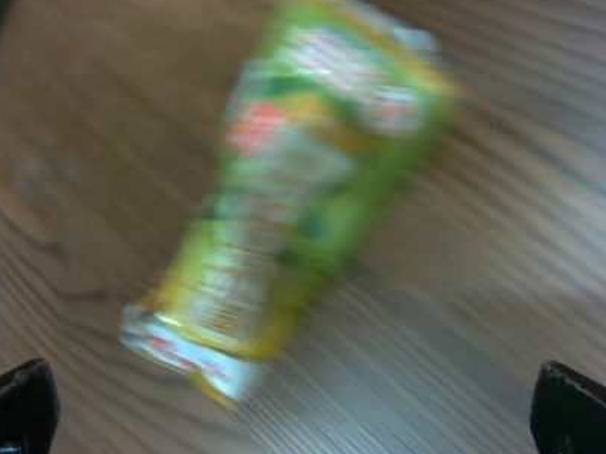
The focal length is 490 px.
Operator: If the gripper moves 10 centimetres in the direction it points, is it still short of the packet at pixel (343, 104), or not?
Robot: Nope.
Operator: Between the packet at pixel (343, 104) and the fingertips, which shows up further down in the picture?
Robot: The fingertips are further down in the picture.
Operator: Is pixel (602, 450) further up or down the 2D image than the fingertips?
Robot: In the 2D image, pixel (602, 450) appears further down.
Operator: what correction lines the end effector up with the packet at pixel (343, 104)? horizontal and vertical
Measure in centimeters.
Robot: Just 1.4 centimetres to the right and 4.1 centimetres up.
